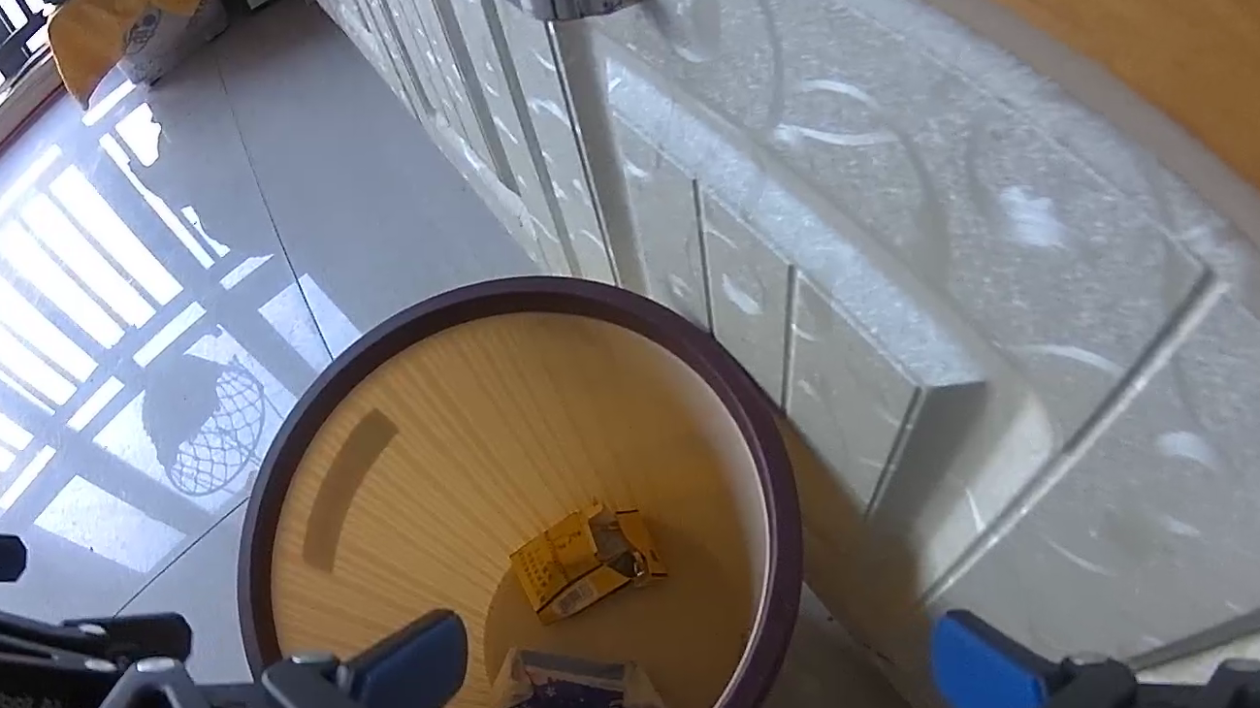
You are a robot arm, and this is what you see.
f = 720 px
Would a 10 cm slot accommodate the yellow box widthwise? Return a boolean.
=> true
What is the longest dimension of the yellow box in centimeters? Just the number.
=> 9.7
